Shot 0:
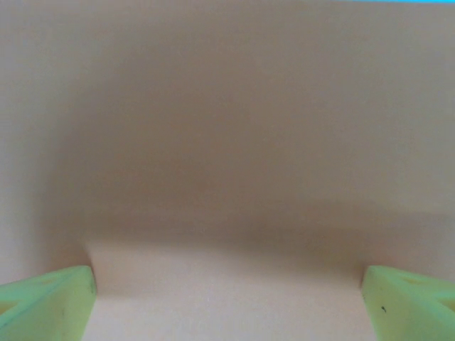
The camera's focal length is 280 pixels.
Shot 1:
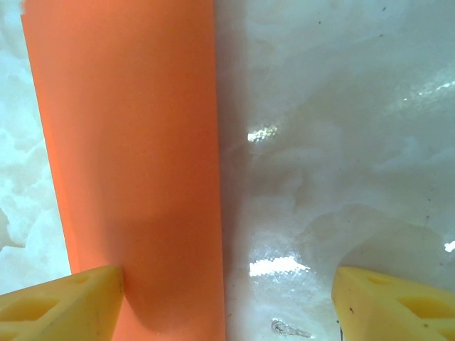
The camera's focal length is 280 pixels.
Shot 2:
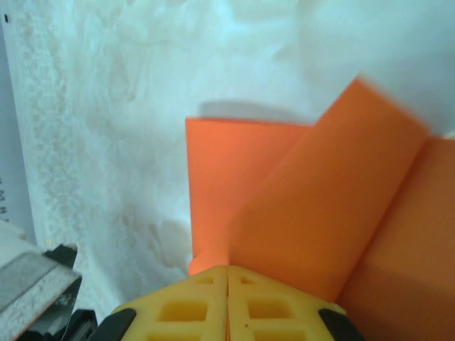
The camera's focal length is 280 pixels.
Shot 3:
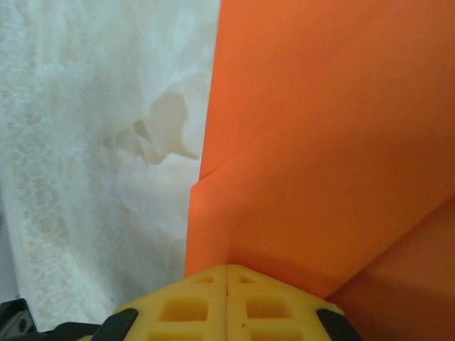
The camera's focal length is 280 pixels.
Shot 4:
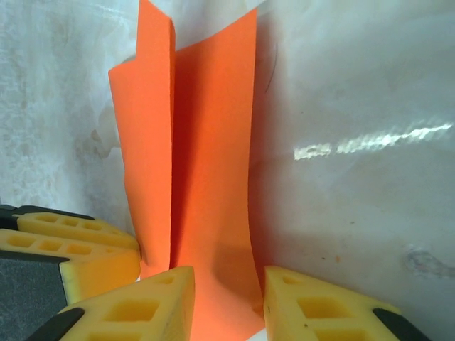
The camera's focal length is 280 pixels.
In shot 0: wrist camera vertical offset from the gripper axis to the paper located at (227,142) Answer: up by 5 cm
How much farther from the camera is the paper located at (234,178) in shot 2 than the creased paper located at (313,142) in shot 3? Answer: 2 cm
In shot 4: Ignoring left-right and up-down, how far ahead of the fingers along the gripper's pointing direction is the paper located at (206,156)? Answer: ~2 cm
